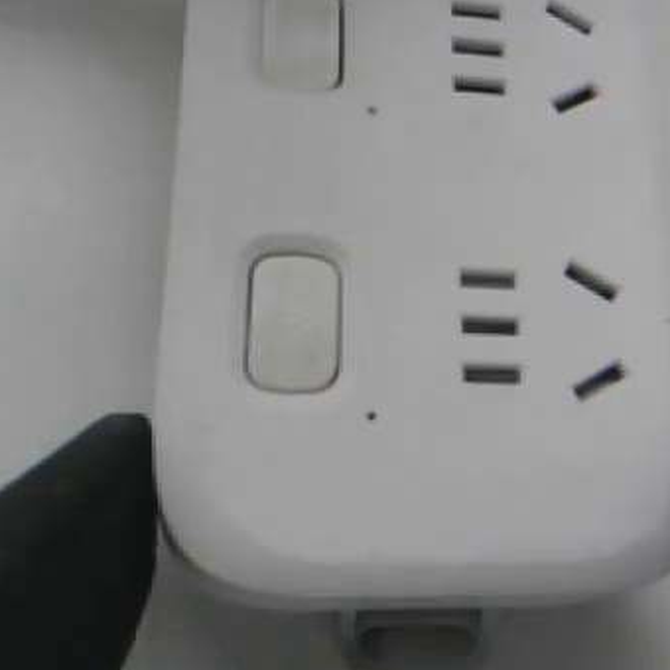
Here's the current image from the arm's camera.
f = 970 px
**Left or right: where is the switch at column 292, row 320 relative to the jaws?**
Should be left.

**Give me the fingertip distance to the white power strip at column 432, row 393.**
About 2.2 cm from the white power strip at column 432, row 393.

